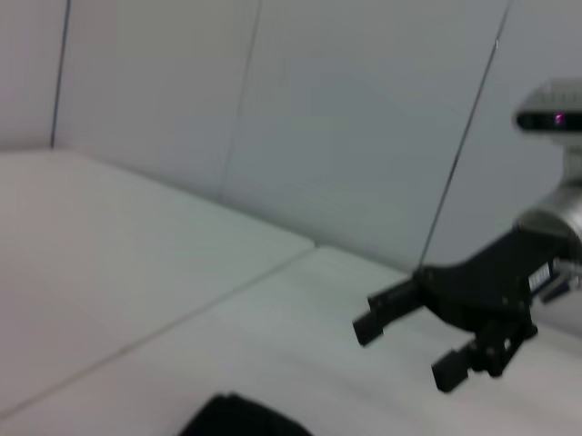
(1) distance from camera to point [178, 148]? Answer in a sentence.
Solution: Seen from the camera, point [178, 148] lies at a depth of 100.2 cm.
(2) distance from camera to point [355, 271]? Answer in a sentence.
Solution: Seen from the camera, point [355, 271] lies at a depth of 83.1 cm.
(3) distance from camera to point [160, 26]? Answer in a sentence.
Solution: Seen from the camera, point [160, 26] lies at a depth of 95.9 cm.
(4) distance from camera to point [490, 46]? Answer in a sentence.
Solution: Seen from the camera, point [490, 46] lies at a depth of 78.4 cm.
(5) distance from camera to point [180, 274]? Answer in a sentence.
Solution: Seen from the camera, point [180, 274] lies at a depth of 68.3 cm.
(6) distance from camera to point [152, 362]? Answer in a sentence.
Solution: Seen from the camera, point [152, 362] lies at a depth of 49.8 cm.
